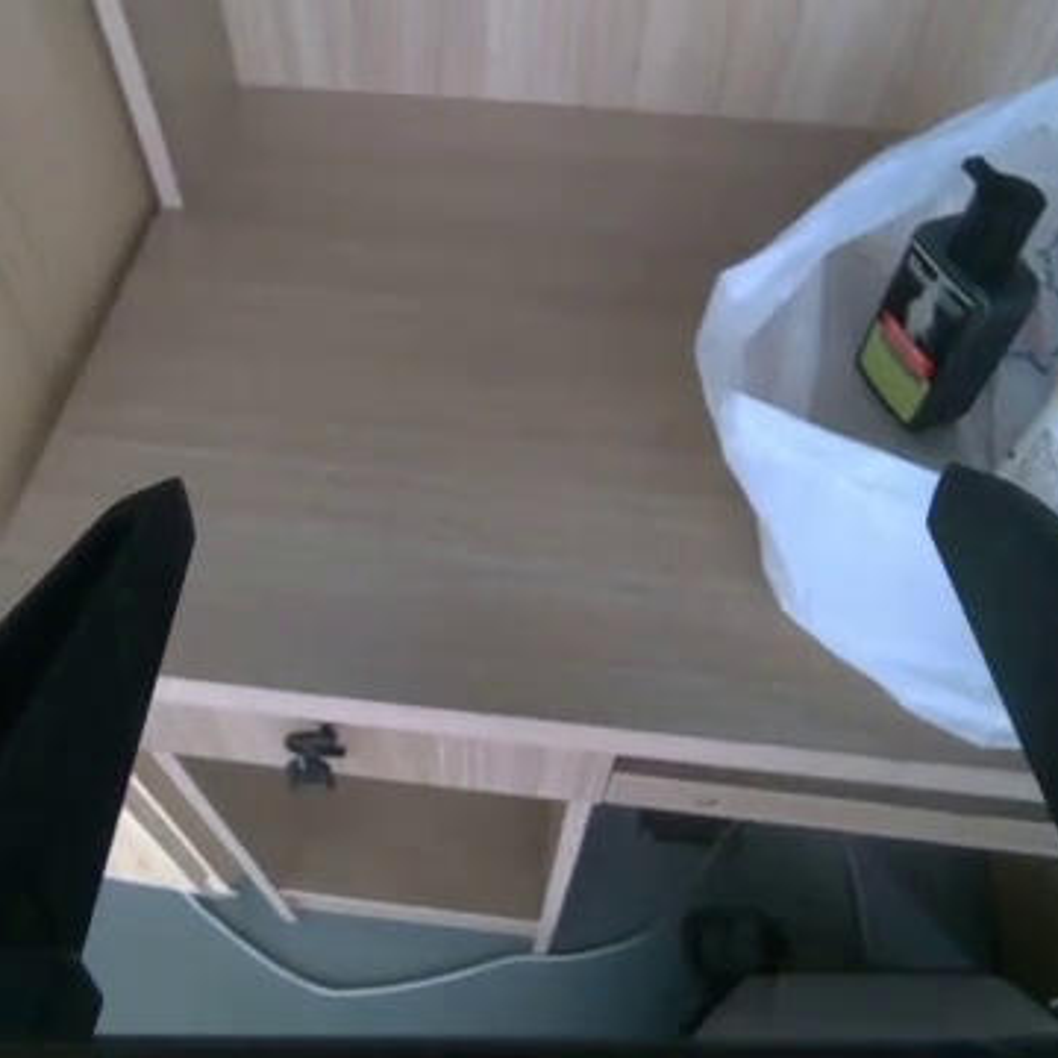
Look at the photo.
Would the robot find the dark bottle too wide for its fingers, which open to 3 cm? Write 1 for yes and 0 for no.
Answer:
1
Camera stays still; the dark bottle moves. Right or left to be horizontally centred?
Answer:
Left.
